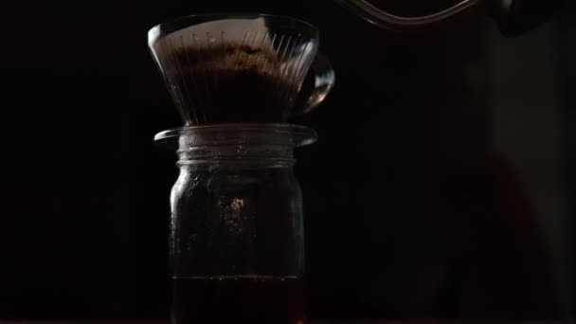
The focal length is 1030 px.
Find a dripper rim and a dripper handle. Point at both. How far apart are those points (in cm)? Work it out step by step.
Dripper rim: pixel (214, 16), depth ≈ 69.1 cm
Dripper handle: pixel (319, 84), depth ≈ 77.3 cm
Difference across the image ≈ 8.3 cm
Depth difference = 77.3 − 69.1 = 8.2 cm
Distance = √(difference across the image² + depth difference²) = √(8.3² + 8.2²) = 11.7 cm
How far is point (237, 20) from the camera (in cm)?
68.7
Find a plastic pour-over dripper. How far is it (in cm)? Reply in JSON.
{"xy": [240, 67], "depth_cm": 69.1}
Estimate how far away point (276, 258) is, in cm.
70.3
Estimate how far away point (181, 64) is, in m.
0.71
